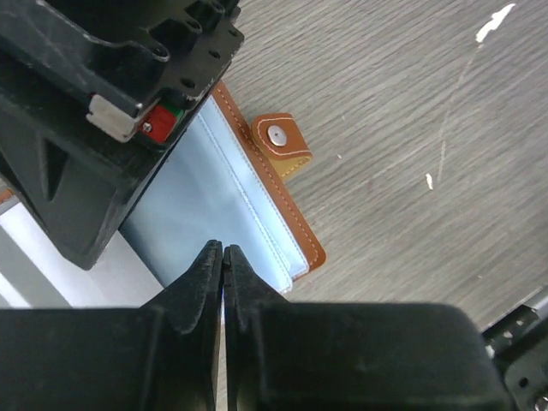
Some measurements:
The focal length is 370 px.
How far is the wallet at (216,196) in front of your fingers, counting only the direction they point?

2.4 cm

